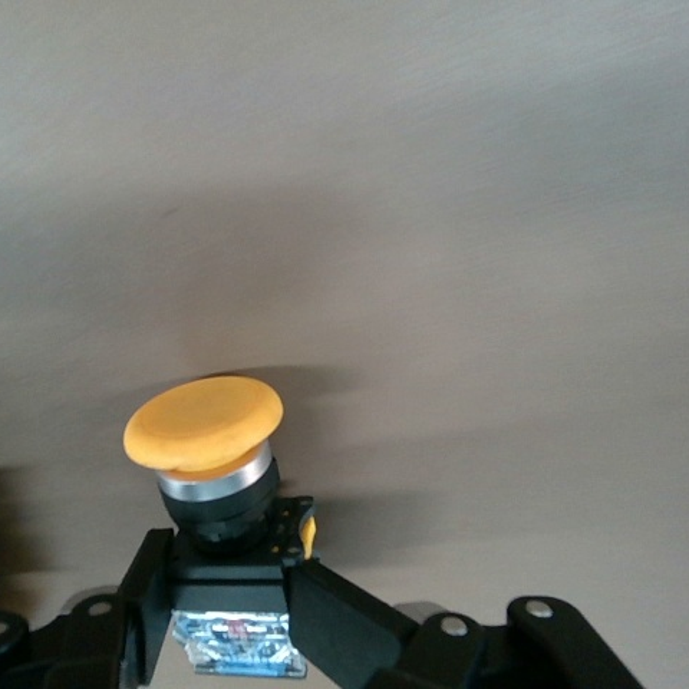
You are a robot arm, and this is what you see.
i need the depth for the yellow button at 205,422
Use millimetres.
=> 129
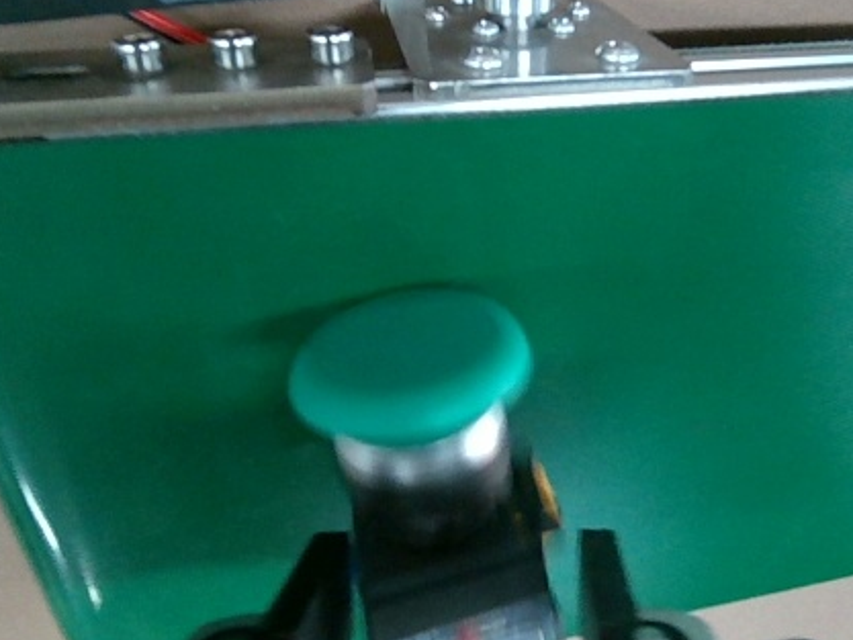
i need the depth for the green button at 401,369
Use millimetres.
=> 131
